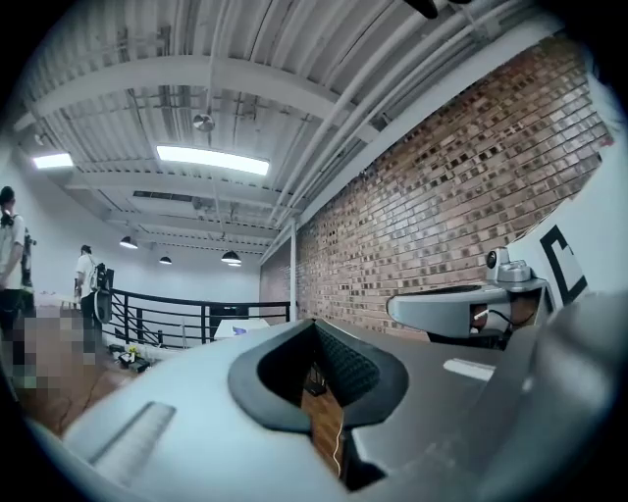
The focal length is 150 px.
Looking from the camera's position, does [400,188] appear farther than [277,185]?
No

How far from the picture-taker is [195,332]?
202.01 inches

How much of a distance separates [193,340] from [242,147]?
26.427ft

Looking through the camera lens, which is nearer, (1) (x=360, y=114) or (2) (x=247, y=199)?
(1) (x=360, y=114)

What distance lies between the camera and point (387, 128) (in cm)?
112.1

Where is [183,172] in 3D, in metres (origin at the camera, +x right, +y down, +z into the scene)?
(-2.186, -1.305, 1.872)

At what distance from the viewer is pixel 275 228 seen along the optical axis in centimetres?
454.7

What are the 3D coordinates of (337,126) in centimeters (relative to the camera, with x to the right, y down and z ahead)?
(28.6, -145.0, 145.7)

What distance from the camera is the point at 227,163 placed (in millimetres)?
1233

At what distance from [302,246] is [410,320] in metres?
2.613

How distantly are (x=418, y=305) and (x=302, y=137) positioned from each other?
2.121 metres

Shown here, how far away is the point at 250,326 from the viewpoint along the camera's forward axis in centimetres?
161.9

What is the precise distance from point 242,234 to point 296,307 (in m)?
2.696

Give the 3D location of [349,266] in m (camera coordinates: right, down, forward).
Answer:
(0.383, 0.182, 1.507)

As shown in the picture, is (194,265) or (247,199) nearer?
(247,199)

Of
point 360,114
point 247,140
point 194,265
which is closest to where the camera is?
point 360,114

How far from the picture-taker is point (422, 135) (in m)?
0.830

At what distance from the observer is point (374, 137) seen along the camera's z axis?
126.3 centimetres

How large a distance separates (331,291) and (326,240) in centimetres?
67.2

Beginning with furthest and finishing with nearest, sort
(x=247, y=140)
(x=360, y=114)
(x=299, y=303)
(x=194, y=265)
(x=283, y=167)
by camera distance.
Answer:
1. (x=194, y=265)
2. (x=299, y=303)
3. (x=283, y=167)
4. (x=247, y=140)
5. (x=360, y=114)

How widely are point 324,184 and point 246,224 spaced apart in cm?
267.4

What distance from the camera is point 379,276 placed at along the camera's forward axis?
1159mm

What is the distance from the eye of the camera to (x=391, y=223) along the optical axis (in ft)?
3.631
